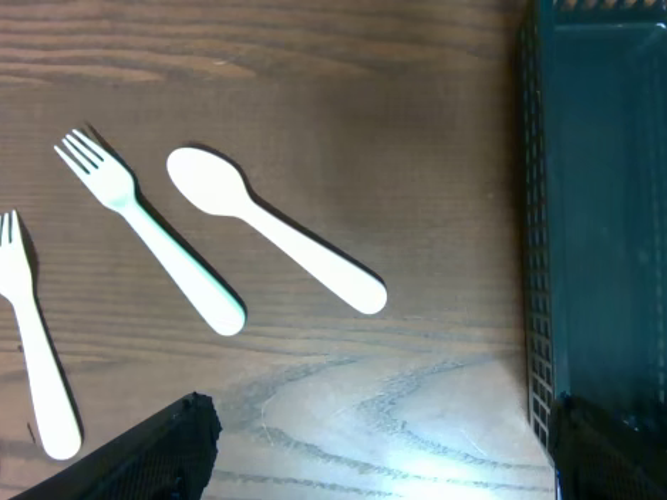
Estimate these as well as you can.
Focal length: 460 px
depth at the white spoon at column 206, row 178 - 29.2 centimetres
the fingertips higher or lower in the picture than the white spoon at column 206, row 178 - lower
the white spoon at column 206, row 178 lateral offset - left by 10.9 centimetres
